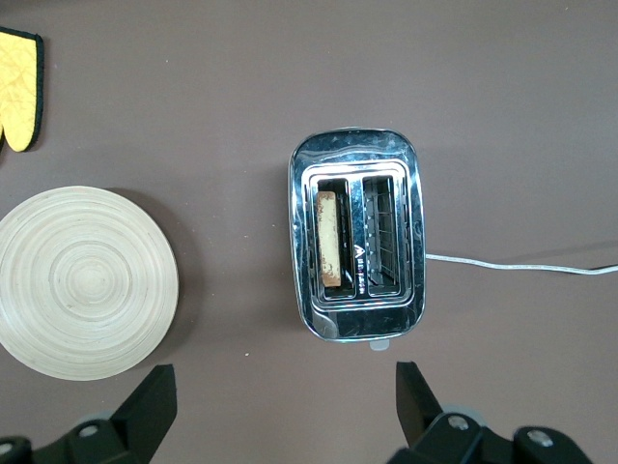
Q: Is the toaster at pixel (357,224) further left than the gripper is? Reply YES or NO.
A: NO
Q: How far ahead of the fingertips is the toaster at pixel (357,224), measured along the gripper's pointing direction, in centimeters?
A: 26.8 cm
